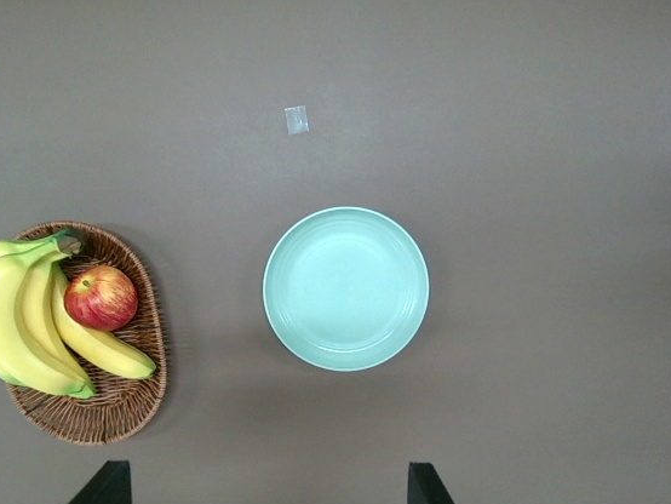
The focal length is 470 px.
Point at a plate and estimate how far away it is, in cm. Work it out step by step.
Location: (347, 274)
Opposite edges: (263, 288), (428, 288)
Size in the image = 428 - 263 = 165 px
Real size ≈ 19.6 cm
Distance = focal length · real size / size in the image = 470 · 19.6 / 165 = 55.8 cm
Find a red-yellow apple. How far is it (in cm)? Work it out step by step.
Location: (101, 296)
Opposite edges: (64, 298), (137, 298)
Size in the image = 137 - 64 = 73 px
Real size ≈ 7.9 cm
Distance = focal length · real size / size in the image = 470 · 7.9 / 73 = 50.9 cm
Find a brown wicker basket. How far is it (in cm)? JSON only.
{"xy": [122, 405], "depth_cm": 60.2}
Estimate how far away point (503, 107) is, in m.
0.545
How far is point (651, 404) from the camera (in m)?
0.599
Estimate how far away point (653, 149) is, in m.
0.549
